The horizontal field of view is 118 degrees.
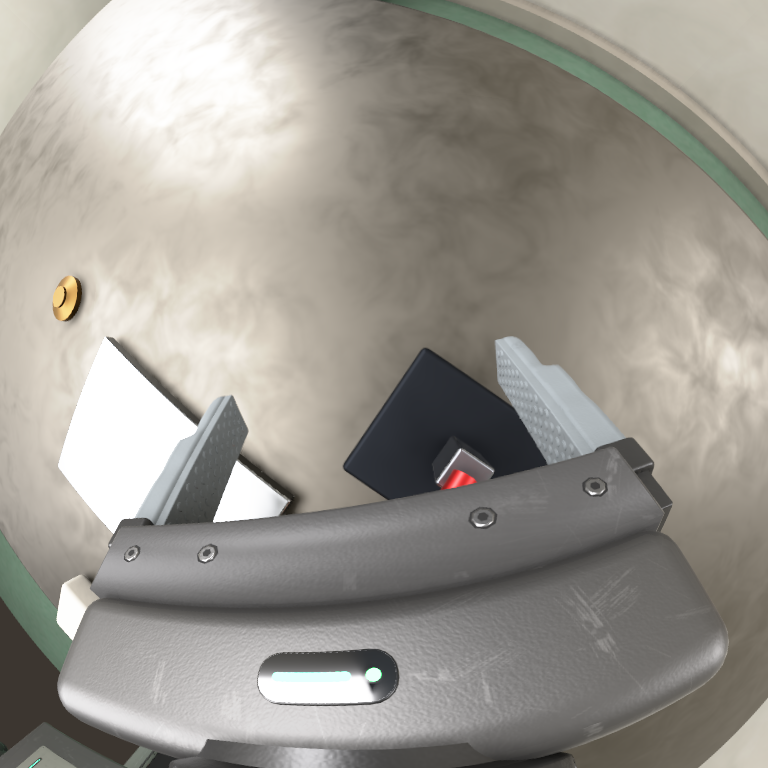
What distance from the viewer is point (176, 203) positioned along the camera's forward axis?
320 mm

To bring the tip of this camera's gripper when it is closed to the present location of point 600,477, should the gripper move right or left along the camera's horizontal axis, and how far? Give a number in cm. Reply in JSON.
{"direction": "right", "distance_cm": 4.7}

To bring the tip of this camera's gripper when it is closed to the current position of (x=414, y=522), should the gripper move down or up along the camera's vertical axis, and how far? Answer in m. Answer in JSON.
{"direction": "down", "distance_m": 0.022}

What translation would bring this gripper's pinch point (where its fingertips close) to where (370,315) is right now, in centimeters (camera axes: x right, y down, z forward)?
(-0.3, -5.7, 14.7)

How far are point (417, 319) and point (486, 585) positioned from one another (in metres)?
0.26

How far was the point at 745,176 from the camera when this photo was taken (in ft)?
3.14

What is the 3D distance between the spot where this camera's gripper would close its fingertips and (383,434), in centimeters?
9.6

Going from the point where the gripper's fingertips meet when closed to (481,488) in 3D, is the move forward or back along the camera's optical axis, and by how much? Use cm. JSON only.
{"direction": "back", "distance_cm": 9.0}

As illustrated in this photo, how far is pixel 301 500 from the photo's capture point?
0.30m

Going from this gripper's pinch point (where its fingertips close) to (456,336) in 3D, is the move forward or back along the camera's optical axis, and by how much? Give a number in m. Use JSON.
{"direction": "forward", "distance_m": 0.141}

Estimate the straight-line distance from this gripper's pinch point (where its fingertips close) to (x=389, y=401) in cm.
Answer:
9.2

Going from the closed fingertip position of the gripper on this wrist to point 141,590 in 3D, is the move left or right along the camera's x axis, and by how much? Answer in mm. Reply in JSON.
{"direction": "left", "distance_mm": 38}

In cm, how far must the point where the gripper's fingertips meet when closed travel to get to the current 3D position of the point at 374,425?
9.5

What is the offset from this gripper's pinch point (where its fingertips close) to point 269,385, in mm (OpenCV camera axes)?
(-89, 0, 155)

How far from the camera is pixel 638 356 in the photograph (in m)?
0.28

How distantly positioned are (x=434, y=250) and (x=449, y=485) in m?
0.20

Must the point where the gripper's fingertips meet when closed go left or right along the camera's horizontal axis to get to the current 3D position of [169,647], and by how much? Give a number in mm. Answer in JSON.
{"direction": "left", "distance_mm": 25}

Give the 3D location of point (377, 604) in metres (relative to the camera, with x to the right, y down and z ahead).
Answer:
(-0.001, 0.032, 0.047)

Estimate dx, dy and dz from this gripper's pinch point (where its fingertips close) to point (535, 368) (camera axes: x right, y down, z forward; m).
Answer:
(0.058, -0.007, -0.035)

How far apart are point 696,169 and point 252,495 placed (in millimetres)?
575
